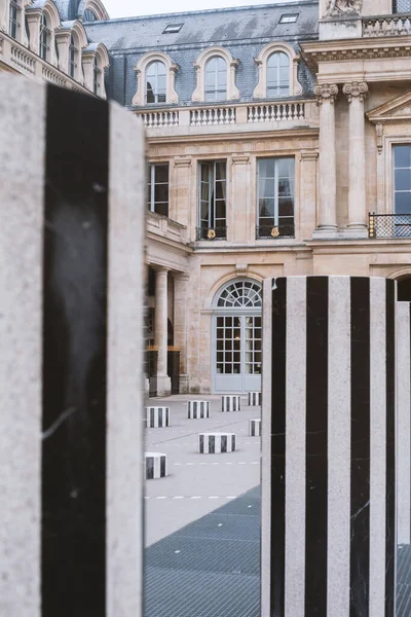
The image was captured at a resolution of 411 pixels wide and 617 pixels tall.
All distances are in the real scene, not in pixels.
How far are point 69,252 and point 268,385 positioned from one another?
214 centimetres

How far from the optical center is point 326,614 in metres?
3.42

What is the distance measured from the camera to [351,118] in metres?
26.2

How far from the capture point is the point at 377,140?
26641 mm

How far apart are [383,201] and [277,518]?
23881mm

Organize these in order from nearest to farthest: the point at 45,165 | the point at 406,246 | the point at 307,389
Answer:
the point at 45,165, the point at 307,389, the point at 406,246

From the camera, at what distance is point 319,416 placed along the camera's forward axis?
3422 mm

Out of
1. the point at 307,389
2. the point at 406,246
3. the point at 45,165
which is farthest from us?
the point at 406,246

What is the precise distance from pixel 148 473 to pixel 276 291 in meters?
6.35

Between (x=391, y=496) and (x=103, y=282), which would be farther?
(x=391, y=496)

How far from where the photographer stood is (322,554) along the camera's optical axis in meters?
3.43

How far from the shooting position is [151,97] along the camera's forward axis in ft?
101

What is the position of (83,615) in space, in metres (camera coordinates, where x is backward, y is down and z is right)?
(-1.50, 0.50, -0.20)

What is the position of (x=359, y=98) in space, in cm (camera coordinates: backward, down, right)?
(-2622, -601, 439)

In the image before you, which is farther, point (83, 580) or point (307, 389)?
point (307, 389)

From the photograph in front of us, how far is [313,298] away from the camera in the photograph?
3412 mm

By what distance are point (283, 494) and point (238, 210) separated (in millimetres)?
25478

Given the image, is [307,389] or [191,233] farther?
[191,233]

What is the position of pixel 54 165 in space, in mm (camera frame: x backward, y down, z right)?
(-1470, -230, -241)

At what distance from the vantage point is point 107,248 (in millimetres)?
1510

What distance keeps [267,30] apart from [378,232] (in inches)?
362

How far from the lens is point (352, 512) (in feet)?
11.2

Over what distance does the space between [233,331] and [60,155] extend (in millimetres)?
27114
